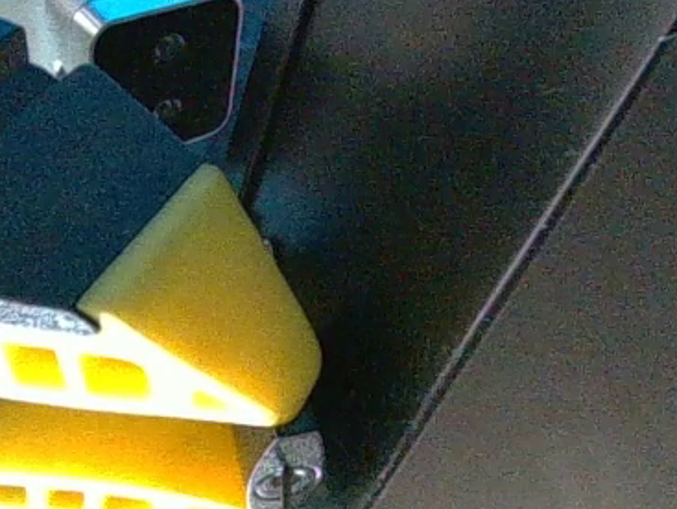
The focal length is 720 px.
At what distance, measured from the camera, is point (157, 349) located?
0.315 feet

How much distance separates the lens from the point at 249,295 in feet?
0.357

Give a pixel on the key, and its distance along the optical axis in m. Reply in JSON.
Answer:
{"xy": [292, 465], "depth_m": 0.114}

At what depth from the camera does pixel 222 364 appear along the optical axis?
10.2 centimetres

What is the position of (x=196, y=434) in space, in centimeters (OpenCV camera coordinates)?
(-2.6, 3.3, 13.0)

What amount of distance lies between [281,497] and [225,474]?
14 mm

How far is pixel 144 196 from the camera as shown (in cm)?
10.6

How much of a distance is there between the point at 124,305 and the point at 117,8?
94 mm

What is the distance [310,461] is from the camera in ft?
0.374

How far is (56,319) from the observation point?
0.092m

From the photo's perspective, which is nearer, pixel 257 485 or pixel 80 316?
pixel 80 316

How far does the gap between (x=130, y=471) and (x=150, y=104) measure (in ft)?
0.314

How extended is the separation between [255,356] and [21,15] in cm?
10.8

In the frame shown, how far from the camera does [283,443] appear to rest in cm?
11.0

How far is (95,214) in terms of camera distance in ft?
0.335

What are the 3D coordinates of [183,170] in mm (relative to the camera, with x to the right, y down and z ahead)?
(-24, -13, 111)

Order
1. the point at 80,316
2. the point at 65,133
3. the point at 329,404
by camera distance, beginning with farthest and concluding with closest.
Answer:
1. the point at 329,404
2. the point at 65,133
3. the point at 80,316

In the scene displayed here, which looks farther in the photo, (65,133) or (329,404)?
(329,404)
